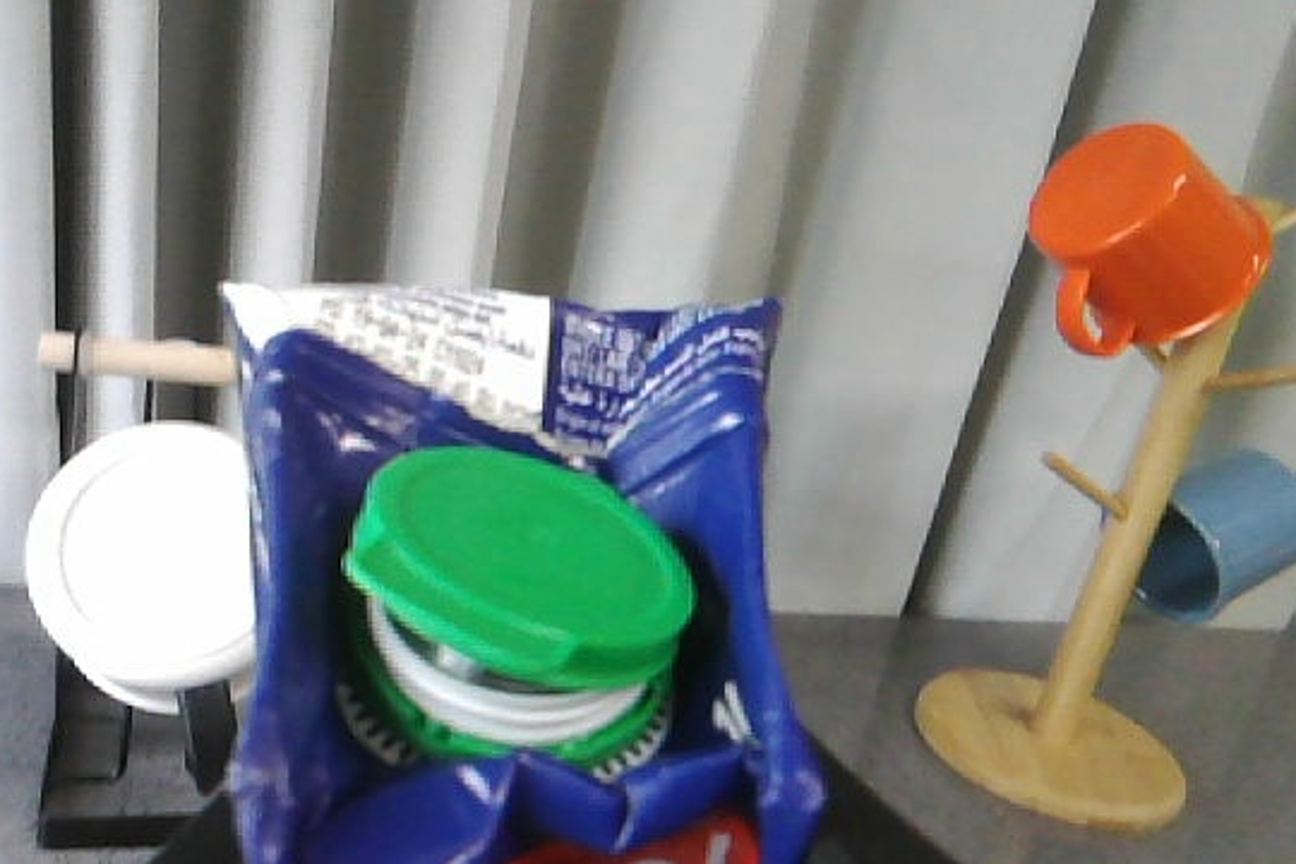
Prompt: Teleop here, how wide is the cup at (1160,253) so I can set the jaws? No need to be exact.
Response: 8 cm

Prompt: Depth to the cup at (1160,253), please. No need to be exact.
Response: 47 cm

